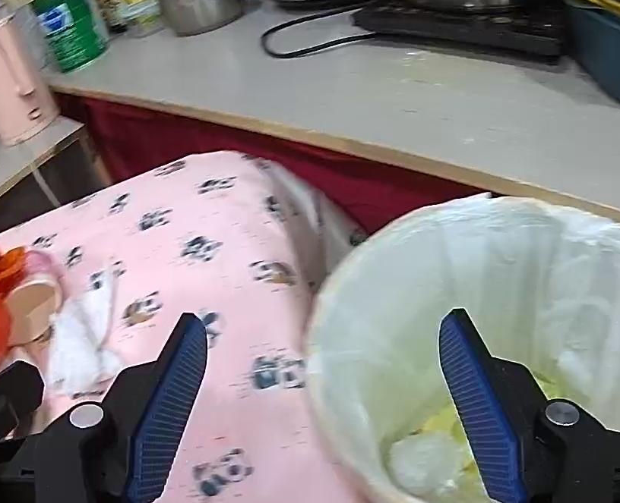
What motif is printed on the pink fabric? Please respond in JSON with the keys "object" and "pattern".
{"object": "pink fabric", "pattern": "small cartoon animals resembling pandas"}
Depth estimate for the surface at (327, 43), please. Report lengths in millimetres. Format: JSON
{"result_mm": 590}
Depth comparison between the surface at (105, 130) and the counter at pixel (472, 121): which is farther? Format: JSON
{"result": "surface at (105, 130)"}
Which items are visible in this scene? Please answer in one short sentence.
A lined bin, a patterned cloth, a white tissue-like item, a green bottle, a metal pot and a black appliance with a cord are visible.
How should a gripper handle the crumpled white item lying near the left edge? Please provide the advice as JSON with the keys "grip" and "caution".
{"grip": "pinch it gently from above", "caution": "avoid catching the fabric underneath or knocking over the items beside it"}
closer to camera: the pink panda cloth at pixel (199, 243) or the white tissue at pixel (85, 334)? Format: JSON
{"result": "white tissue"}
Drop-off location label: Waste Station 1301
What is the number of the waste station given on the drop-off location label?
Waste Station 1301
